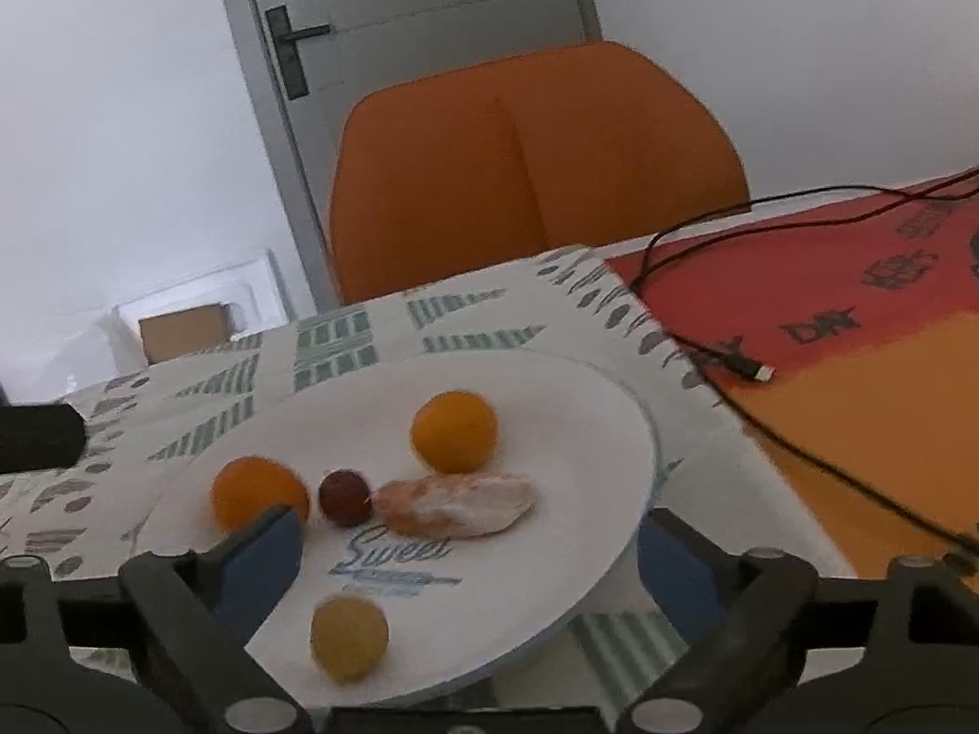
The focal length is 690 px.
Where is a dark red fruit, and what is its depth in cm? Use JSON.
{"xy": [345, 493], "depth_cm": 28.3}
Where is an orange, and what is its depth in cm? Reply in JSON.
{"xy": [453, 435], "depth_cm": 28.8}
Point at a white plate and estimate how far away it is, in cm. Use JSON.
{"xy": [464, 606], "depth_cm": 23.0}
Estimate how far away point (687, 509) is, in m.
0.243
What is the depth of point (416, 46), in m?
1.572
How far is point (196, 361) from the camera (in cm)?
52.9
